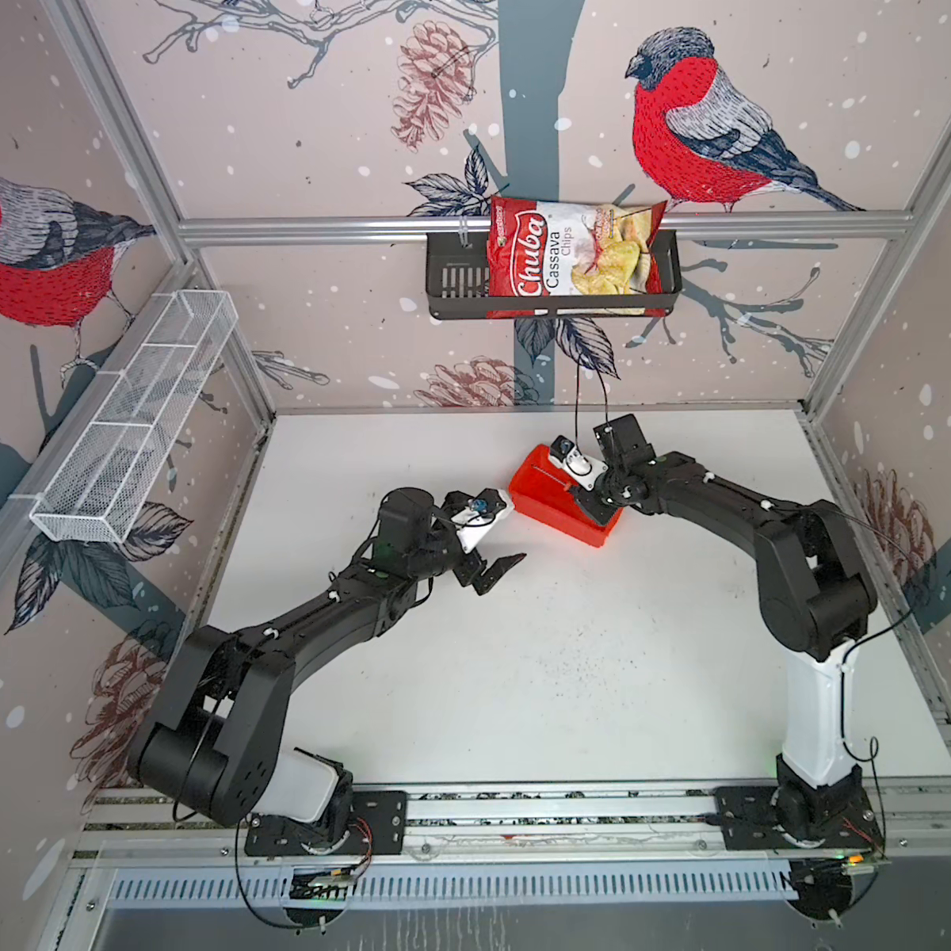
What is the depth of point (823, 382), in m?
1.205
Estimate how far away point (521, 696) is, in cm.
85.8
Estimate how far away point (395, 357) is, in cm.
118.5
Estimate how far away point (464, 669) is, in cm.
88.1
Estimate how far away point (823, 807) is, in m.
0.647
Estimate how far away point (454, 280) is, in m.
0.954
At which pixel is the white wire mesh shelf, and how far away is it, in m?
(155, 387), 0.837 m
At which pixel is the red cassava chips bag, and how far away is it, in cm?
(538, 246), 89.1 cm
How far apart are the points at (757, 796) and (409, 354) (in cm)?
94.0
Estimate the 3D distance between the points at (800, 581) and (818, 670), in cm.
10.1
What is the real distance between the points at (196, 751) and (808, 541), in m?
0.579
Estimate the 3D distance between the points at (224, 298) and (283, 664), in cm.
66.8
